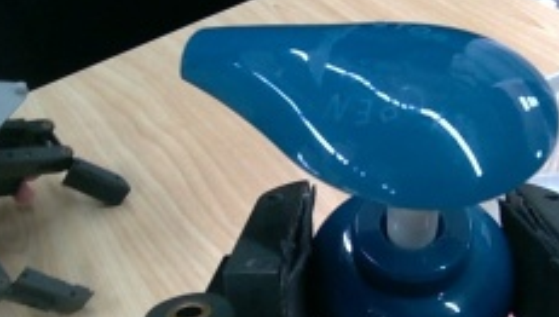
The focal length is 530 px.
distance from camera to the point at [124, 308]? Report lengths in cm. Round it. 33 cm
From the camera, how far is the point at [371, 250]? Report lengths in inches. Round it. 3 in
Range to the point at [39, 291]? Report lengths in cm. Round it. 31 cm
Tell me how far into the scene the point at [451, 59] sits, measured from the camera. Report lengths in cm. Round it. 6 cm
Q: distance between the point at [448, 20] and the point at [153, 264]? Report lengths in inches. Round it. 14 in
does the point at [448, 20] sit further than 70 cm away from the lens No
